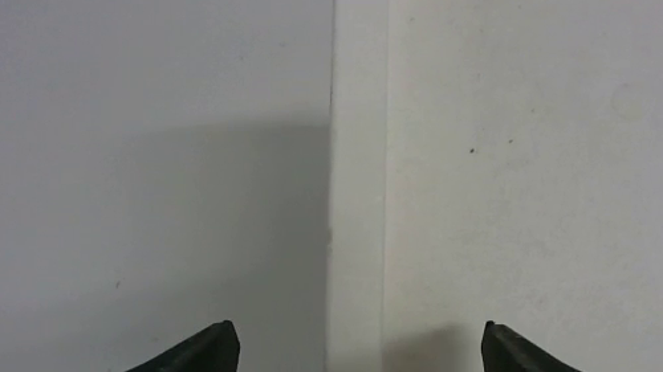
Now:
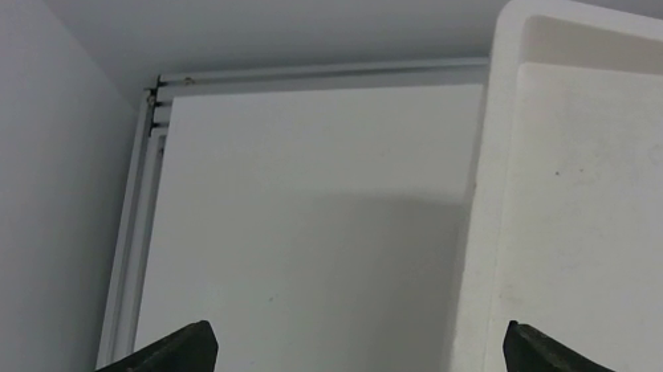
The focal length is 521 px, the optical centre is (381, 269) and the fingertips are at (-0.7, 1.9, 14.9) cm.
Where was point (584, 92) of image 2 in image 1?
out of view
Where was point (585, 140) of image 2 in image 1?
[513, 86]
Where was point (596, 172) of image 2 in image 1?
[531, 143]
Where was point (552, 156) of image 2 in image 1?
[461, 121]
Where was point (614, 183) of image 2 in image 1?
[562, 159]
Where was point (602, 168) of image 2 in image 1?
[541, 135]
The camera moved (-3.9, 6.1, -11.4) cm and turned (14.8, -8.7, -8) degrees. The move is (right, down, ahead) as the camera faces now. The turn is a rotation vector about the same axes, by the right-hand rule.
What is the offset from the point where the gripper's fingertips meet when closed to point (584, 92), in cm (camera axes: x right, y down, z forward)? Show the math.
Same point in image 1: out of view, so can't triangulate
Depth ≈ 29.6 cm
Right of the camera ≈ 11.6 cm
Down from the camera ≈ -10.2 cm
Offset = (right, down, depth) − fingertips = (11.6, -10.2, 29.6) − (-0.7, 1.9, 14.9) = (12.3, -12.1, 14.7) cm
Between the fingers? no
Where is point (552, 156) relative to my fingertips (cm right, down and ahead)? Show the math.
Same point in image 1: (461, 121)
Lens distortion: small
Corrected for the turn = (461, 121) rotated by (-14.8, 8.7, 8) degrees = (551, 274)
Disparity in y = 274 − 156 = 118 px
Pixels from centre = 274 − 269 = 5 px
Depth = (focal length × move down − pixels from centre × move ahead) / disparity = (521 × 6.1 − 5 × (-11.4)) / 118 = (3178.1 − (-57)) / 118 = 3235.1 / 118 = 27.4 cm
Right of the camera = (x − centre x) × depth / focal length = (552 − 381) × 27.4 / 521 = 9.0 cm
Down from the camera = (y − centre y) × depth / focal length = (156 − 269) × 27.4 / 521 = -5.9 cm
Offset = (right, down, depth) − fingertips = (9.0, -5.9, 27.4) − (-0.7, 1.9, 14.9) = (9.7, -7.8, 12.5) cm
Between the fingers? no
